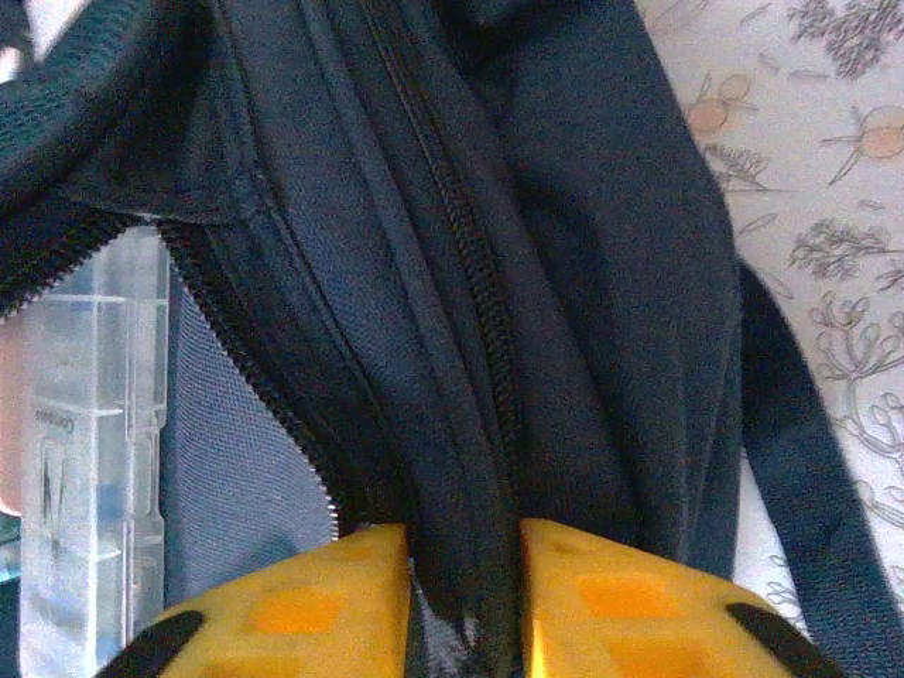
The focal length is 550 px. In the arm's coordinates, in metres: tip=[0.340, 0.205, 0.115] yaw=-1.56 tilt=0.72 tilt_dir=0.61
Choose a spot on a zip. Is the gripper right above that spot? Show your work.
Zip: pixel (513, 431)
Going straight down, the gripper lands at: (463, 548)
Gap right in the picture ≈ 0.008 m
Gap up in the picture ≈ 0.020 m
Picture right, in the arm's axes = (cos(yaw), sin(yaw)) = (cos(-1.56), sin(-1.56)) = (0.011, -1.000)
Picture up, in the arm's axes = (-sin(yaw), cos(yaw)) = (1.000, 0.011)
Move = gap right × picture right + gap up × picture up = 0.008 × (0.011, -1.000) + 0.020 × (1.000, 0.011) = (0.020, -0.008) m
New position = tip + move = (0.340, 0.205) + (0.020, -0.008) = (0.360, 0.197) m
Length of the move = √(0.020² + (-0.008)²) = 0.022 m
Lined up (within 0.02 m)? 0.022 ≥ 0.02, so no
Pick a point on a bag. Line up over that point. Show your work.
Bag: pixel (441, 218)
Going straight down, the gripper lands at: (463, 548)
Gap right in the picture ≈ 0.001 m
Gap up in the picture ≈ 0.056 m
Picture right, in the arm's axes = (cos(yaw), sin(yaw)) = (cos(-1.56), sin(-1.56)) = (0.011, -1.000)
Picture up, in the arm's axes = (-sin(yaw), cos(yaw)) = (1.000, 0.011)
Move = gap right × picture right + gap up × picture up = 0.001 × (0.011, -1.000) + 0.056 × (1.000, 0.011) = (0.056, 0.000) m
New position = tip + move = (0.340, 0.205) + (0.056, 0.000) = (0.396, 0.205) m
Length of the move = √(0.056² + 0.000²) = 0.056 m
Lined up before moving (within 0.02 m)? 0.056 ≥ 0.02, so no
